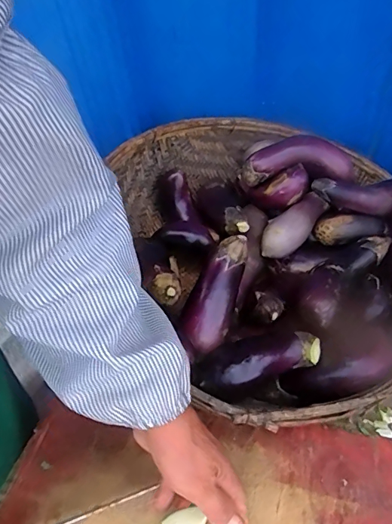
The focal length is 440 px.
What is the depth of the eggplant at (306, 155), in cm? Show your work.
Endpoints: (240, 171), (354, 165)
True size ≈ 18.0 cm
Size in the image = √((354 − 240)² + (171 − 165)²) = 114 px
Distance = focal length × true size / size in the image = 440 × 18.0 / 114 = 69.5 cm
